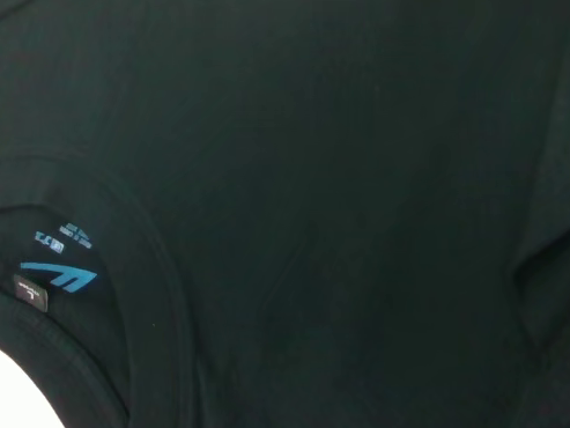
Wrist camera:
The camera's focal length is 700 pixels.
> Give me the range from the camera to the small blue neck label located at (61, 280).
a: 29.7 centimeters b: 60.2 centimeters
a
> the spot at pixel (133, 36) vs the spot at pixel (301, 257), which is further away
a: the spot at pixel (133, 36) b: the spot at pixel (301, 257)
a
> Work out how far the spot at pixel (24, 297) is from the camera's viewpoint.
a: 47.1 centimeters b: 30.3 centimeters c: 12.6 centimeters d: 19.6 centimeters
b
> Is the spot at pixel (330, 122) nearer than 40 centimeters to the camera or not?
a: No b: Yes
b
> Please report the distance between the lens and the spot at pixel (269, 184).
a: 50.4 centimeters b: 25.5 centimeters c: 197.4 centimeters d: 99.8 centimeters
b
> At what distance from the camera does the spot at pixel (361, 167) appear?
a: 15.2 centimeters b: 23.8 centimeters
b
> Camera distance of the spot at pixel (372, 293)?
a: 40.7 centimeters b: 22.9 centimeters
b
